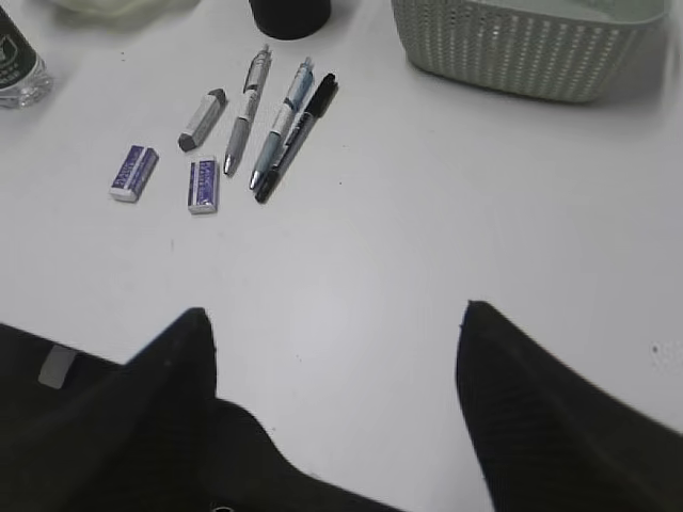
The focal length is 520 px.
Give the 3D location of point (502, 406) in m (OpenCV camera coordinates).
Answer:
(0.029, 0.031, 0.096)

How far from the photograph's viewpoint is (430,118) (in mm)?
438

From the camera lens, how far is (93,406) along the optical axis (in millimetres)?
78

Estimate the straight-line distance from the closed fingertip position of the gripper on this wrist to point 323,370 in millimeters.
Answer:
232

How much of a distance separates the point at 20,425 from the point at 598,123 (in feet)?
1.551

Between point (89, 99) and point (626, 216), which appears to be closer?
point (626, 216)

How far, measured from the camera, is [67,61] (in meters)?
0.518

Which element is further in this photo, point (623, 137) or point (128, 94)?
point (128, 94)

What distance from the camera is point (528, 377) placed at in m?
0.087

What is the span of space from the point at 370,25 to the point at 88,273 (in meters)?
0.333

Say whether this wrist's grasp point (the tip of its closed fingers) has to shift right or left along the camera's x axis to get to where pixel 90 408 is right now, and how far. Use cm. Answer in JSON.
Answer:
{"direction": "left", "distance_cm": 3.6}

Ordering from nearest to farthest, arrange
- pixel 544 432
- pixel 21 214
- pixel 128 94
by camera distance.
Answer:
1. pixel 544 432
2. pixel 21 214
3. pixel 128 94

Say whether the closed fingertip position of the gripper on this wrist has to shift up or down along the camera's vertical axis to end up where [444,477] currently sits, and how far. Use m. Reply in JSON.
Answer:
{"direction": "down", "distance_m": 0.115}

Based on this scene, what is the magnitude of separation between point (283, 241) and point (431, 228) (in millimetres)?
111

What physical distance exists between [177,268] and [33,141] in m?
0.203

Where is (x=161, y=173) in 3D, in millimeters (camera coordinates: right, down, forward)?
(-152, -53, 439)

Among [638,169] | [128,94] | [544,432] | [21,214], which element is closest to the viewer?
[544,432]

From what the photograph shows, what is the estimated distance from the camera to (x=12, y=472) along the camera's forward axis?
0.203 ft

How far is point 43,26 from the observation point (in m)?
0.548

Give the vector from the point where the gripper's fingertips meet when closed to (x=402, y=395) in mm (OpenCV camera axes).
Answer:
(38, 75, 210)

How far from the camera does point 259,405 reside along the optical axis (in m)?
0.339

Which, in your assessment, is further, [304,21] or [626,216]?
[304,21]

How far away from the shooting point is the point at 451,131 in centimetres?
42.9

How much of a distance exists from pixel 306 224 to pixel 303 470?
17.2 cm

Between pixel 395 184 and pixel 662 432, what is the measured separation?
34.4 cm

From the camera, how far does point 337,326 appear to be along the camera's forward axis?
14.07 inches

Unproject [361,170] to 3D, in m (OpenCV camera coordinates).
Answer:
(0.014, -0.053, 0.419)
